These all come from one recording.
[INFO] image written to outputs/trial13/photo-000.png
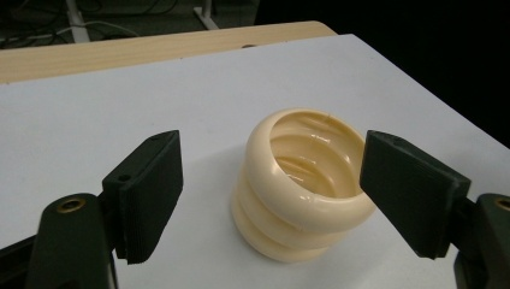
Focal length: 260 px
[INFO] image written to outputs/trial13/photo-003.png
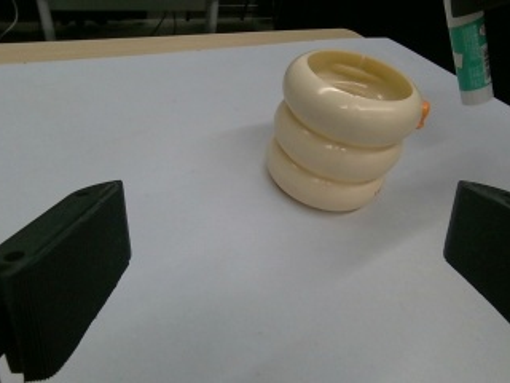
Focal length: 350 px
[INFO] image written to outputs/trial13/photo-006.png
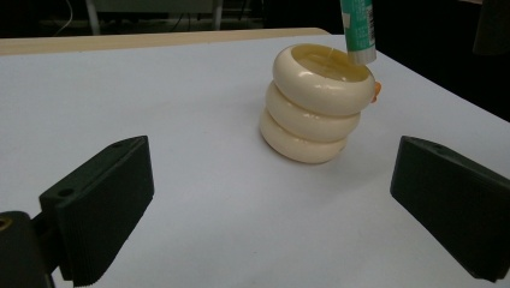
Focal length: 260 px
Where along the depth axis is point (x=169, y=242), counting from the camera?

Maybe 198 millimetres.

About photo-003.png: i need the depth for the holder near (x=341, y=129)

226 millimetres from the camera.

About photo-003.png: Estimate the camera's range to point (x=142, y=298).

About 206 millimetres from the camera.

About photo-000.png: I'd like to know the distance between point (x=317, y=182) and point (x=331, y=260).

Straight line: 74 millimetres.

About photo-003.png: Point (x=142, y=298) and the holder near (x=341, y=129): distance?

About 162 millimetres apart.

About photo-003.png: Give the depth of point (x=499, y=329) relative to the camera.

229 millimetres from the camera.

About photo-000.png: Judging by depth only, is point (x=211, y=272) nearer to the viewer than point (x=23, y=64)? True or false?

True.

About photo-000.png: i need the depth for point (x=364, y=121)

Looks like 380 millimetres.

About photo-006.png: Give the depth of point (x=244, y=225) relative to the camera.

It's roughly 221 millimetres from the lens.

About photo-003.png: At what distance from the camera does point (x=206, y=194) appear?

Its depth is about 276 millimetres.

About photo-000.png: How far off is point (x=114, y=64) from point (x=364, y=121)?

About 368 millimetres apart.

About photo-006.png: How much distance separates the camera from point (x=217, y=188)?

243 millimetres, roughly.

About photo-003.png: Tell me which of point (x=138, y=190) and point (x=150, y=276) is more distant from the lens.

Point (x=138, y=190), by depth.

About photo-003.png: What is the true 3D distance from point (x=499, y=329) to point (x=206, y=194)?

Somewhere around 230 millimetres.

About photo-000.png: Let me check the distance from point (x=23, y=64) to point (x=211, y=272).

Estimated: 353 millimetres.

